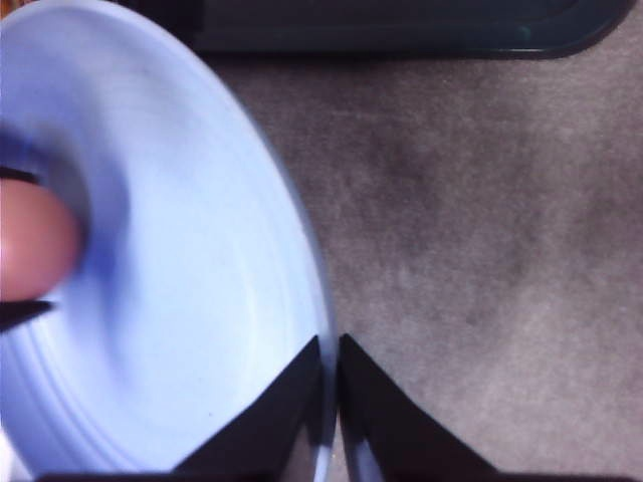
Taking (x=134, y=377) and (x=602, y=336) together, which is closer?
(x=602, y=336)

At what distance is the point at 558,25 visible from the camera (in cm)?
15.2

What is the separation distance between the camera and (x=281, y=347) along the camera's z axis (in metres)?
0.139

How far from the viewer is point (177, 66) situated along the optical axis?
0.418 ft

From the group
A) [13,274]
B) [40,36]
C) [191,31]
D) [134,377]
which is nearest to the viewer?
[40,36]

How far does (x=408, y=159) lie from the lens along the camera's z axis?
0.189m

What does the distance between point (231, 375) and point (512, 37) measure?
0.498 feet

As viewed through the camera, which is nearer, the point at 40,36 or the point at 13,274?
the point at 40,36

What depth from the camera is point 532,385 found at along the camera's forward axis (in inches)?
6.55

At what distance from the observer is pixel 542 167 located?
0.532 feet

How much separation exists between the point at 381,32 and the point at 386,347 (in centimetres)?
13.2

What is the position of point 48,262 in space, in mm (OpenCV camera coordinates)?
(-105, 8, 170)

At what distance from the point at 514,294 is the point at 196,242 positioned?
116 millimetres

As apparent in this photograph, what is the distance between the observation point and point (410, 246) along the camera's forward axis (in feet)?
0.623

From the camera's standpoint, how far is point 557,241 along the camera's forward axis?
0.526 feet

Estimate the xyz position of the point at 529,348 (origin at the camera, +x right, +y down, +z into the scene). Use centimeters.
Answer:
(7.3, 4.0, 16.6)

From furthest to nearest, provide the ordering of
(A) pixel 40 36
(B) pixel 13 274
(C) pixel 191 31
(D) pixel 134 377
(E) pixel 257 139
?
(C) pixel 191 31
(D) pixel 134 377
(B) pixel 13 274
(A) pixel 40 36
(E) pixel 257 139

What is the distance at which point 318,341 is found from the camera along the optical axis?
0.350ft

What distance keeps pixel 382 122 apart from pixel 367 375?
0.416 feet

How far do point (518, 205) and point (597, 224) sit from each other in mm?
26

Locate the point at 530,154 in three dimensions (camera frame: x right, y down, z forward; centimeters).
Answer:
(7.2, -3.1, 16.4)

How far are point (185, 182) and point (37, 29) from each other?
6.3cm
